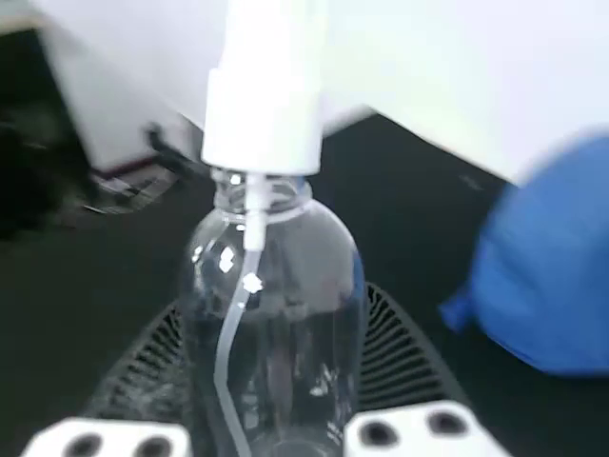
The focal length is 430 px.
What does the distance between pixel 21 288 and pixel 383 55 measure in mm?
457

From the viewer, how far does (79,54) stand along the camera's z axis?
59.85 inches

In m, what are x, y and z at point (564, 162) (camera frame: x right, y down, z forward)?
(0.166, -0.039, 0.272)

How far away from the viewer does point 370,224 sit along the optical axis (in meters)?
0.389

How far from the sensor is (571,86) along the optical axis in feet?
1.172

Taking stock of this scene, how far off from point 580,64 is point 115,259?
42.0cm

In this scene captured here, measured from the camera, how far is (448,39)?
0.438 metres

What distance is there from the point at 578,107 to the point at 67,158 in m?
1.594

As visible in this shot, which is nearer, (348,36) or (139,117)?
(348,36)

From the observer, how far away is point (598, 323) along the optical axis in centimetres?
24.8

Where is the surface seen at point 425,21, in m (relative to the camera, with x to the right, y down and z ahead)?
(0.132, -0.211, 0.451)

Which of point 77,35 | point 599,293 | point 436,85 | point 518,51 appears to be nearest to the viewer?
point 599,293

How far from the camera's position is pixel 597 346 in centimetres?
25.1

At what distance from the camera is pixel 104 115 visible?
5.456 feet

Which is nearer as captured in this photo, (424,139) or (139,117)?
(424,139)

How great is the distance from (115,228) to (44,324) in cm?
10.4

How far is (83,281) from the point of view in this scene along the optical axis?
1.224 ft
